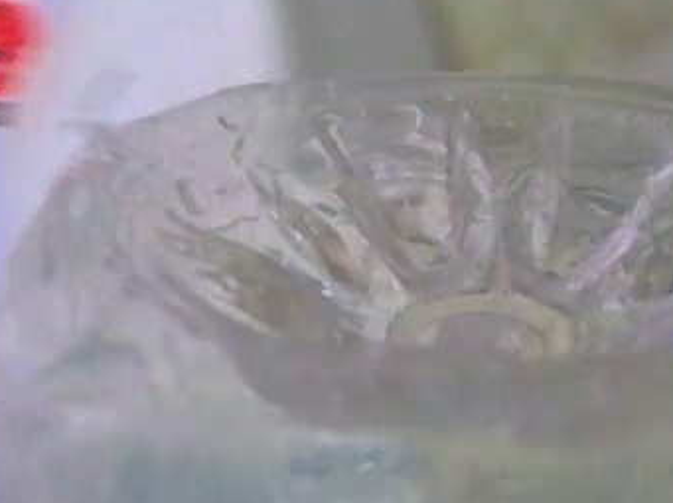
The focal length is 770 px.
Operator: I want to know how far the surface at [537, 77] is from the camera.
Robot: The surface at [537, 77] sits about 9.9 inches away.
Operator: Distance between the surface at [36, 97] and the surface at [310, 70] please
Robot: About 8.8 inches, straight-line.
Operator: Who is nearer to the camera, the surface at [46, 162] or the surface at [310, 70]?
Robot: The surface at [310, 70] is in front.
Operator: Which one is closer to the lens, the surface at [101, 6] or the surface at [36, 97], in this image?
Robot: The surface at [101, 6] is closer.
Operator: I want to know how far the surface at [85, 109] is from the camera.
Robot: It's about 14.4 inches away.
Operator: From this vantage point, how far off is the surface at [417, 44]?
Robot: Roughly 11.8 inches.
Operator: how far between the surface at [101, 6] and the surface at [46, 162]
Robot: Best guess: 3.3 inches.
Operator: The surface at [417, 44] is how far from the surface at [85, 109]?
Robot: Estimated: 6.3 inches.
